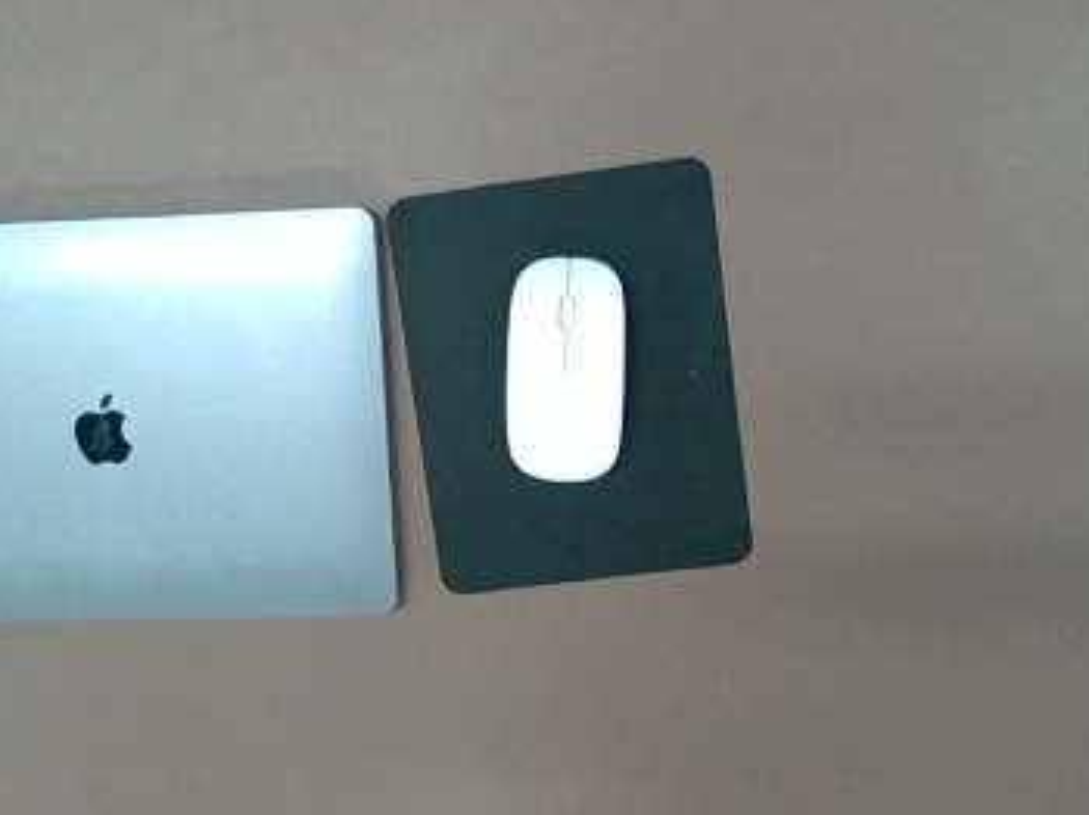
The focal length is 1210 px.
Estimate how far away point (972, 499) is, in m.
0.618
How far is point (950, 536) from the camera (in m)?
0.622
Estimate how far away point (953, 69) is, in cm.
58.7
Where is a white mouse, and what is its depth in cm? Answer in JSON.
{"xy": [567, 309], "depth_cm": 59.5}
